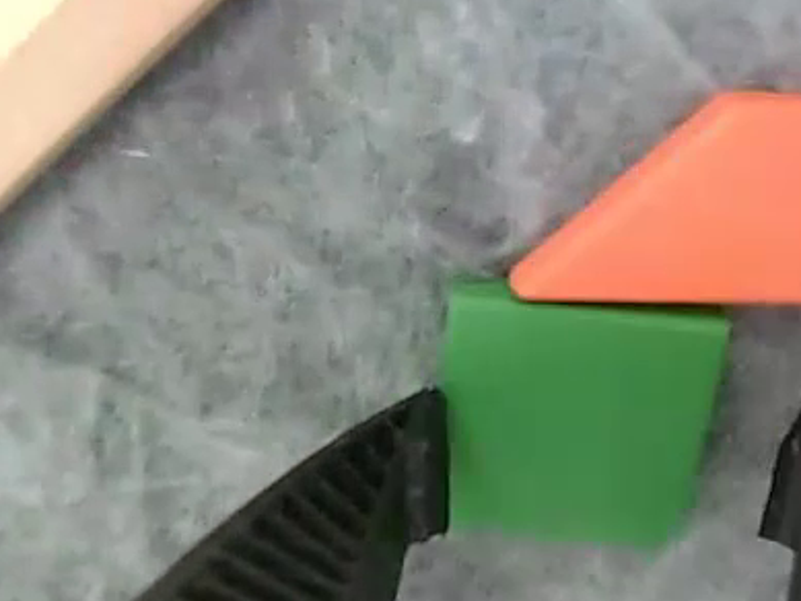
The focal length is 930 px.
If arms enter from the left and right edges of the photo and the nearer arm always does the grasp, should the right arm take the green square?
yes

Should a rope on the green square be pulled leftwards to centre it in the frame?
yes

